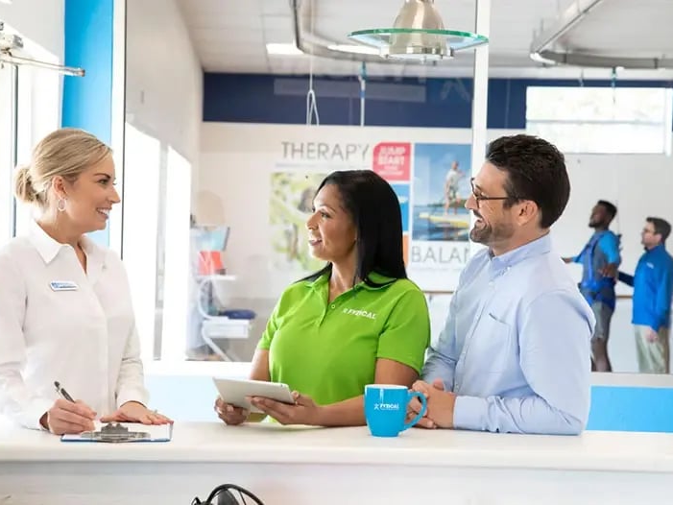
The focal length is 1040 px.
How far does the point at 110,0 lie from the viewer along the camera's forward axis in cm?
474

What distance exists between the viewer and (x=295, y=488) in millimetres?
1999

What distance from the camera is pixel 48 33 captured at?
4.33 metres

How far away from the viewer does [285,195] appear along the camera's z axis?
16.4 feet

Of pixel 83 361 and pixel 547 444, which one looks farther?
pixel 83 361

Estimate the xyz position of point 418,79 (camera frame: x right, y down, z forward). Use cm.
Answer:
(39, -83, 502)

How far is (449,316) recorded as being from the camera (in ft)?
8.31

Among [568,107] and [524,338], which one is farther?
[568,107]

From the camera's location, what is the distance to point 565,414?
217 cm

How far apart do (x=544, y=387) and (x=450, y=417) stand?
0.69 feet

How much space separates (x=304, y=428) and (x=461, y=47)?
1.39 meters

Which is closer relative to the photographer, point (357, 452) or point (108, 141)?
point (357, 452)

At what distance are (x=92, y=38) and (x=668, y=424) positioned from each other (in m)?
3.23

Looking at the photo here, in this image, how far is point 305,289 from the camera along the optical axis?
2659 mm

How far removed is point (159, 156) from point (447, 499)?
3.23m

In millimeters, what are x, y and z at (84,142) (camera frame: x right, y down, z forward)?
(-637, -277, 2626)

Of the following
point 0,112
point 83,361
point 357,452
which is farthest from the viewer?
point 0,112

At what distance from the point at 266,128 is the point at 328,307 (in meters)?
2.57

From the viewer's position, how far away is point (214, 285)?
16.3 feet

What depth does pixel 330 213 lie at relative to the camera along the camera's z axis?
8.48 ft

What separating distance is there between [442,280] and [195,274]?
1.18 meters

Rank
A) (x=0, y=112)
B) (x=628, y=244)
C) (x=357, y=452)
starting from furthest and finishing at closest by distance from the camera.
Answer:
1. (x=628, y=244)
2. (x=0, y=112)
3. (x=357, y=452)

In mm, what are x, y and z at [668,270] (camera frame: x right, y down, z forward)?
(1604, 86, 5065)
